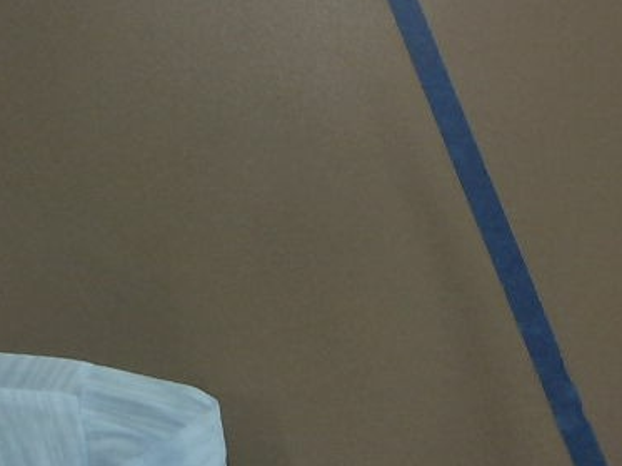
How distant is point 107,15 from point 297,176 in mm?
91

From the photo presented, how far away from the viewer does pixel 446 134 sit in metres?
0.27

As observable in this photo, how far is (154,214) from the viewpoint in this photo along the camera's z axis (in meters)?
0.27

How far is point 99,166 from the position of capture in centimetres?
26.7

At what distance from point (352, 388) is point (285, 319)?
3.1 centimetres

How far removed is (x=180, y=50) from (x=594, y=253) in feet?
0.52

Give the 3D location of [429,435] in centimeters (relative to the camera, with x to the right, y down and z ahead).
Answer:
(3.8, 6.6, 26.3)

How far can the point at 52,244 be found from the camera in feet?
0.87

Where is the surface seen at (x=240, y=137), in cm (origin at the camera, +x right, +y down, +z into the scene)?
(-2.5, -3.3, 26.9)

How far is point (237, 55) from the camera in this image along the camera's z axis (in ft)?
0.89

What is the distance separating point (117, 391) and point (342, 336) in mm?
78

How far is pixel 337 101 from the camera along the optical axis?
10.64 inches

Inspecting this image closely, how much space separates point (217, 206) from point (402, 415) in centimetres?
9.3

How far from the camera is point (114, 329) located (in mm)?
263

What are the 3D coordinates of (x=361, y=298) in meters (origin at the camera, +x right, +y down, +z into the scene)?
(0.017, 0.022, 0.265)

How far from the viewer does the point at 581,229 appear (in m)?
0.27

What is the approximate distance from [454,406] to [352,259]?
5.8 cm

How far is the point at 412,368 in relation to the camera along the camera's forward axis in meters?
0.26
